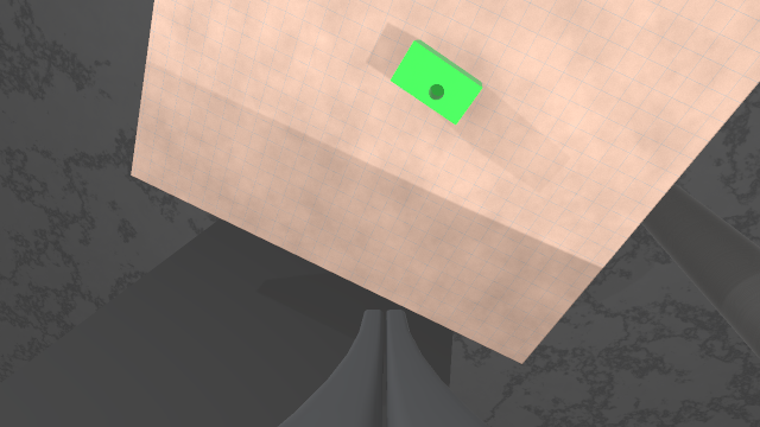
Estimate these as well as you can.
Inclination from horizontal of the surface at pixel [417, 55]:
0 deg
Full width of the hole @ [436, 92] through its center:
1.4 centimeters
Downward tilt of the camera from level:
63 deg
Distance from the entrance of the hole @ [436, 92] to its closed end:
2.7 centimeters
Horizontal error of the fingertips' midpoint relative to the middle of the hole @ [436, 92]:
1.6 centimeters
